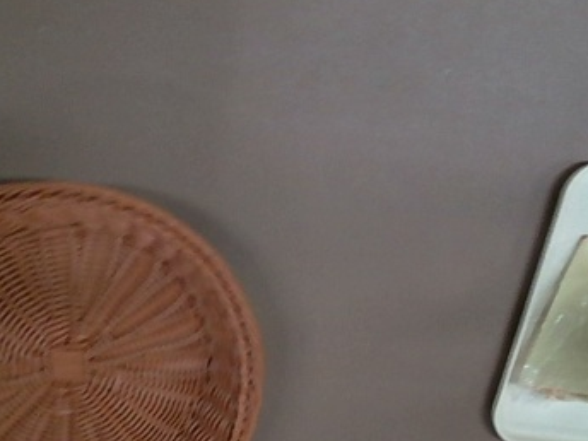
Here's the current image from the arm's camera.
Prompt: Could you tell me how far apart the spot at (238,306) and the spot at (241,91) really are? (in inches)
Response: 6.4 inches

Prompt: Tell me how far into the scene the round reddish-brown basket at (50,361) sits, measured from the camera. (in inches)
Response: 20.1 inches

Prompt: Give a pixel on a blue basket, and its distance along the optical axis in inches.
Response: I don't see a blue basket.

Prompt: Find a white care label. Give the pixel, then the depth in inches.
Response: I don't see any white care label in this image.

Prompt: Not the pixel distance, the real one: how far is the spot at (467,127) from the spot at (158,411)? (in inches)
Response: 13.5 inches

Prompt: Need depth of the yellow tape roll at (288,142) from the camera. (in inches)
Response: No yellow tape roll in view, so I can't say.

